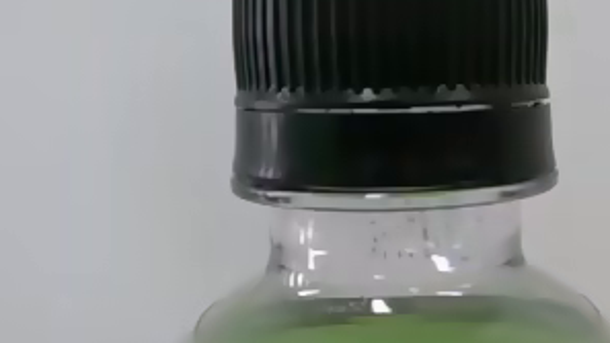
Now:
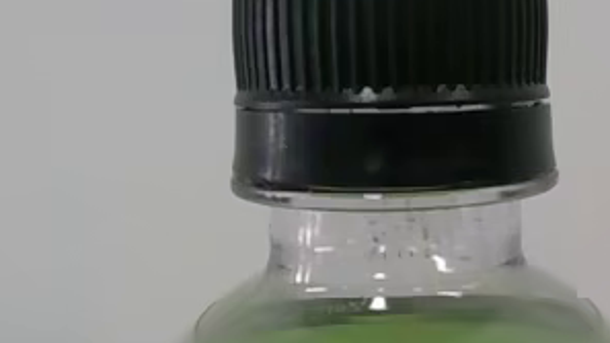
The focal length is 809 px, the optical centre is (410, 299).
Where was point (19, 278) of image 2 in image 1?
hidden
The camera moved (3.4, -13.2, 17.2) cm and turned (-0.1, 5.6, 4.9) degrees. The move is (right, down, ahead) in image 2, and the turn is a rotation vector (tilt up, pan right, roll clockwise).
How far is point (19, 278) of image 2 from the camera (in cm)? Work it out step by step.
Same point in image 1: hidden, so can't triangulate
Estimated depth ~ 25.3 cm
